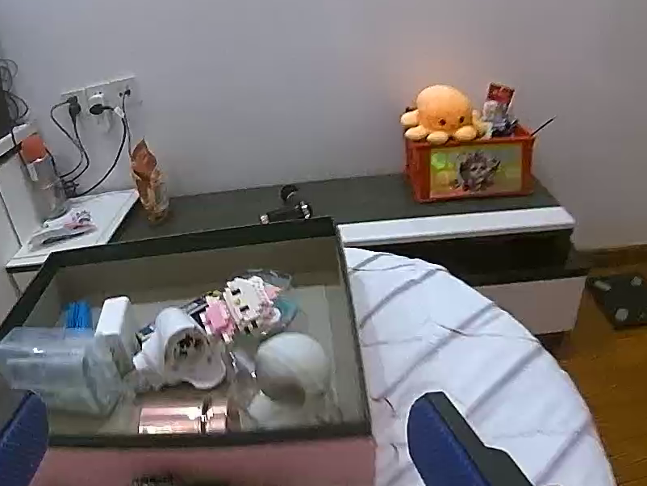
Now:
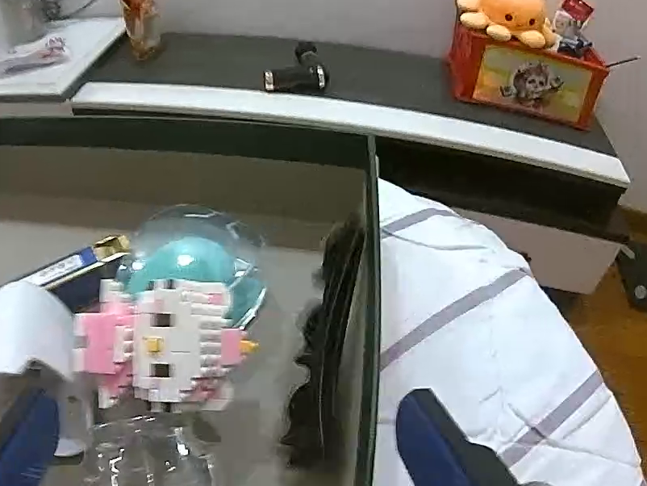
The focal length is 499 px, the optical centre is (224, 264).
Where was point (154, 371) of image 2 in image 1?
[253, 322]
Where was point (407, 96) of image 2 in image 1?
[377, 210]
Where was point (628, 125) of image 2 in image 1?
[573, 177]
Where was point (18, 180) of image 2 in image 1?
[136, 280]
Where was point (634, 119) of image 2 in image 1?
[576, 170]
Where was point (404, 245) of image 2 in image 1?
[365, 273]
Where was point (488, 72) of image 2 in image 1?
[437, 172]
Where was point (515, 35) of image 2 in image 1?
[451, 135]
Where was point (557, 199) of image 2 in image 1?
[519, 258]
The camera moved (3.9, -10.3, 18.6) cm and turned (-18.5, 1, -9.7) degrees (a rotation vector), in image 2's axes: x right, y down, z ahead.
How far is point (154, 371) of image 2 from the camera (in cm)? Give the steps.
Match in image 1: (253, 322)
Lens distortion: small
Without the rotation = (253, 322) rotated by (18.5, -1, 9.7) degrees = (248, 163)
Disparity in y = 163 − 371 = -208 px
Pixels from centre = 163 − 264 = -101 px
Depth = (focal length × move down − pixels from centre × move ahead) / disparity = (499 × (-10.3) − (-101) × 18.6) / (-208) = (-5139.7 − (-1878.6)) / (-208) = -3261.1 / (-208) = 15.7 cm
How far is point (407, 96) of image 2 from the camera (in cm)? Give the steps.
Match in image 1: (377, 210)
Lens distortion: too large to triangulate
Estimated depth ≈ 92.9 cm
